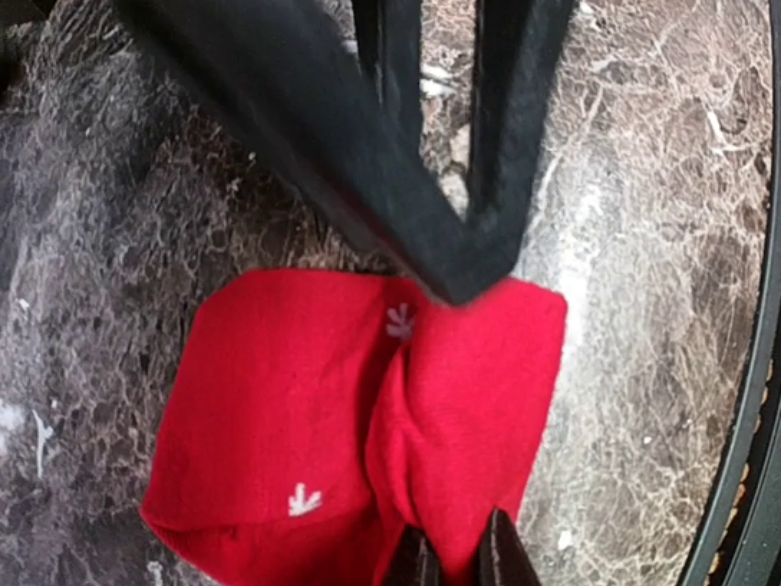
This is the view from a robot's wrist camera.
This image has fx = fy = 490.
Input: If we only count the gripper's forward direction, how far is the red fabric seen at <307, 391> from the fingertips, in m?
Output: 0.014 m.
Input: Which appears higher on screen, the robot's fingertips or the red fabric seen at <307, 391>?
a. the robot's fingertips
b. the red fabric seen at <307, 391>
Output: b. the red fabric seen at <307, 391>
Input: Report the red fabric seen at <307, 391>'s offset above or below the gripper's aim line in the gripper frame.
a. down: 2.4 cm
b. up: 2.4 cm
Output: b. up: 2.4 cm
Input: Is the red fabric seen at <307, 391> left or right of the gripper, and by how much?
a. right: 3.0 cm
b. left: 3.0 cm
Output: b. left: 3.0 cm
